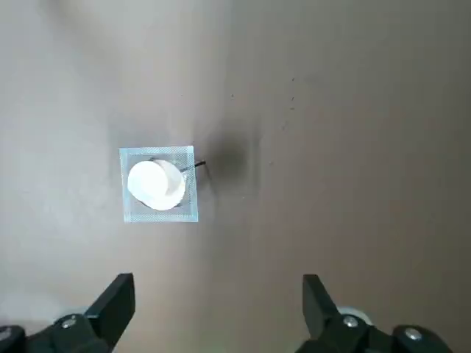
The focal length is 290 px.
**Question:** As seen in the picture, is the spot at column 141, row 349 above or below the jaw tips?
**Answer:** below

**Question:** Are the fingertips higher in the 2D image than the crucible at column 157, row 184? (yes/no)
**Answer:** no

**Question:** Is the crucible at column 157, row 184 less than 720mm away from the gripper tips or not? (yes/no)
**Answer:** yes

